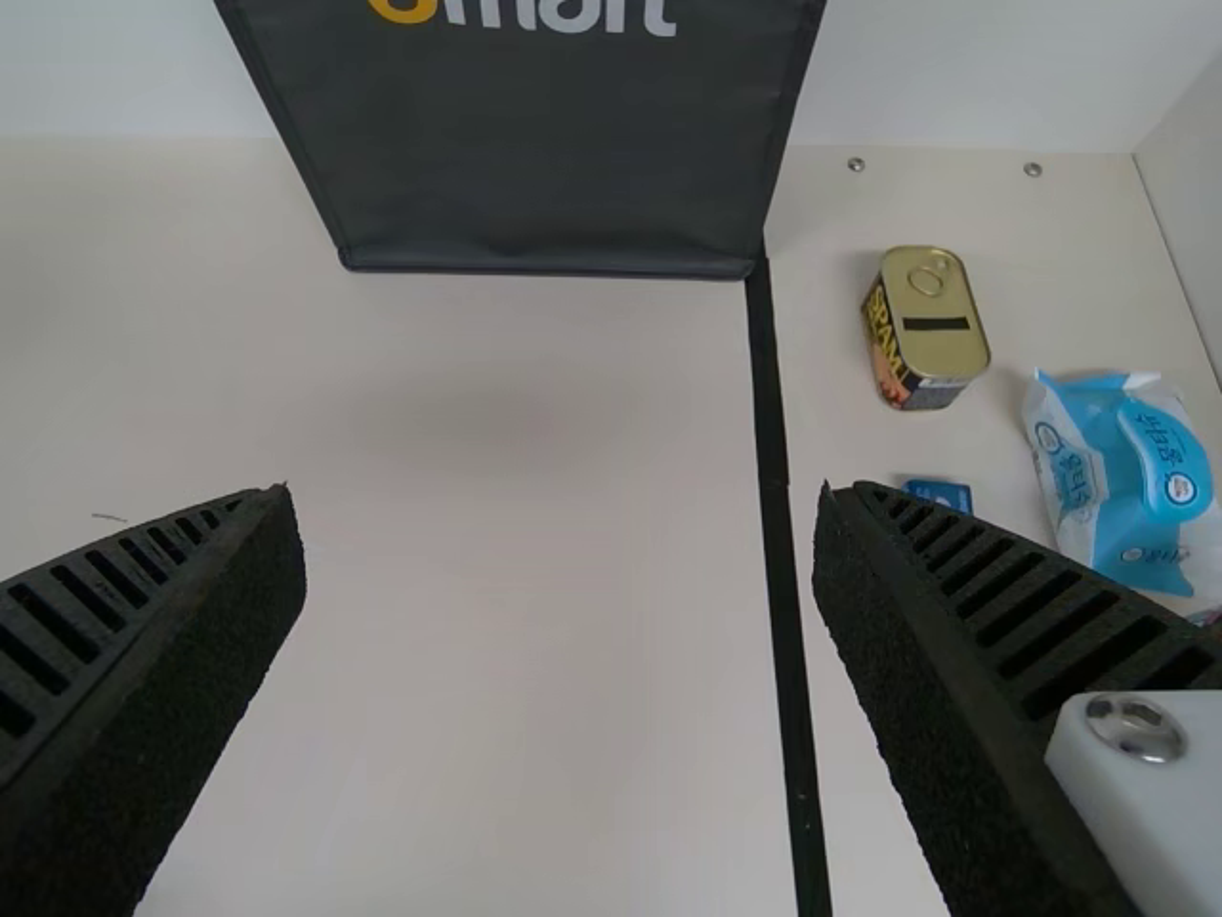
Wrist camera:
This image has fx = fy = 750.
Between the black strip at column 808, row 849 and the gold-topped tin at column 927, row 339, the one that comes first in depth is the black strip.
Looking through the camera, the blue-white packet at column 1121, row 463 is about 42.1 centimeters away.
